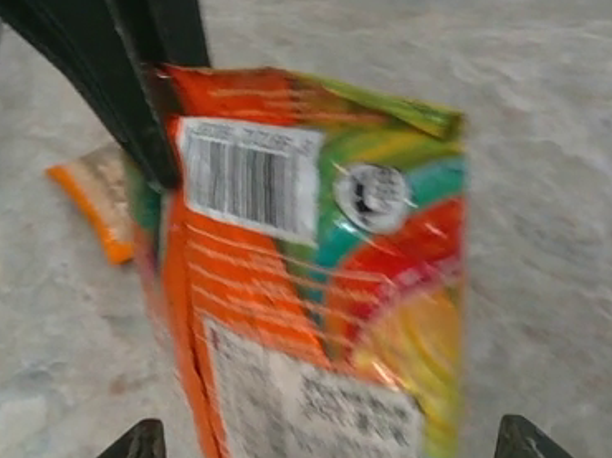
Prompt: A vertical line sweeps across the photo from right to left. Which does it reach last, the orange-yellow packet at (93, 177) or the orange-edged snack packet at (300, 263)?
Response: the orange-yellow packet

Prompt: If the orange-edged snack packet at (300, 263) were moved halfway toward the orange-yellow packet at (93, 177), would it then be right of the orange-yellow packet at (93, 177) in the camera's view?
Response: yes

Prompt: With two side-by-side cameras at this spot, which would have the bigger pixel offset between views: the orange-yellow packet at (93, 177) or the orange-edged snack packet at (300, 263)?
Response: the orange-edged snack packet

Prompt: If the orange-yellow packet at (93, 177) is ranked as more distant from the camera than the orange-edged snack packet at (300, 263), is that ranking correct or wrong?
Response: correct

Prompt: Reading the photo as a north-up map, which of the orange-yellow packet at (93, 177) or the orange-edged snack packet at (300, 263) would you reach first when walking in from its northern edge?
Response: the orange-yellow packet

